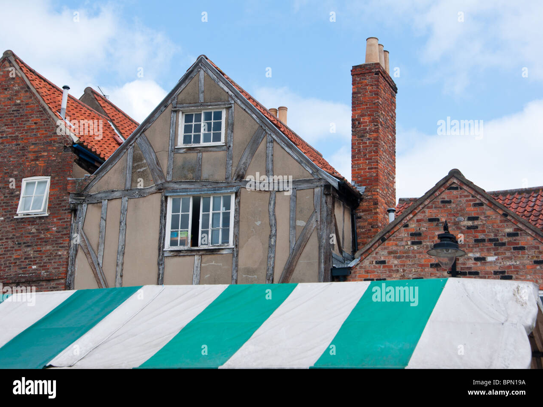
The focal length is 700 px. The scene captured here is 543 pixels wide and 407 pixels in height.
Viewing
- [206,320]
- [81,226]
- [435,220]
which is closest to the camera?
[206,320]

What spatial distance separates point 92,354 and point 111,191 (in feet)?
21.2

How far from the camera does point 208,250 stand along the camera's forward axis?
1332cm

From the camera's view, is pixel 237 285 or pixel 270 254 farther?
pixel 270 254

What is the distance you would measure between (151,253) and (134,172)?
1.85m

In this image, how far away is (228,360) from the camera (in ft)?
24.8

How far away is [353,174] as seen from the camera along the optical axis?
1492cm

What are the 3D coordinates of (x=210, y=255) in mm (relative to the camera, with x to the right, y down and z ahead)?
(-1161, 983, 13316)

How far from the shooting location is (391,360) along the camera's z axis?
7016 mm

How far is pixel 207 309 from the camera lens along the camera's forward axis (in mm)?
8763

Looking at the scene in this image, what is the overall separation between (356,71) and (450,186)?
4.63 meters

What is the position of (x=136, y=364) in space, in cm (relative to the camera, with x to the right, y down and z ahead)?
(-151, 180, 782)

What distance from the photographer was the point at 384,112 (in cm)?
1535

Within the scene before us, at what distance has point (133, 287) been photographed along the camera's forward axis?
946 cm

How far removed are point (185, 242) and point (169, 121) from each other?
2.68 metres

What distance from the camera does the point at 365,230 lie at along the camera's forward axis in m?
14.6

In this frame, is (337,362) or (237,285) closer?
(337,362)

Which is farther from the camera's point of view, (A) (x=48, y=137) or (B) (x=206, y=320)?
(A) (x=48, y=137)

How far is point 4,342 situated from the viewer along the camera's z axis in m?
8.89

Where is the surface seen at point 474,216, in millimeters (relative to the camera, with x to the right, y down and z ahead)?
(3349, 218, 11550)

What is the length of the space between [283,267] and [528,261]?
4.28 meters

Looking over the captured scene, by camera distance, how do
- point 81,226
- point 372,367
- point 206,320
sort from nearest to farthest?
point 372,367, point 206,320, point 81,226

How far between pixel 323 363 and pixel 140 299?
119 inches
